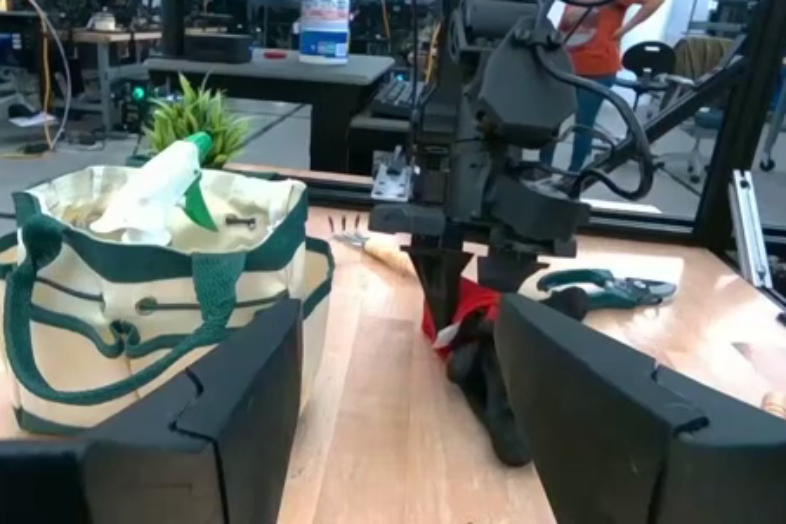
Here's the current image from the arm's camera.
Suppose you drive the end effector forward by 7 centimetres. Would you still come up short of the bag at (113, 309)? Write 1 for yes and 0 for no.
1
Side of the bag at (113, 309) with respect to the end effector: left or right?
To grasp the bag at (113, 309), the jaws have to slide left.
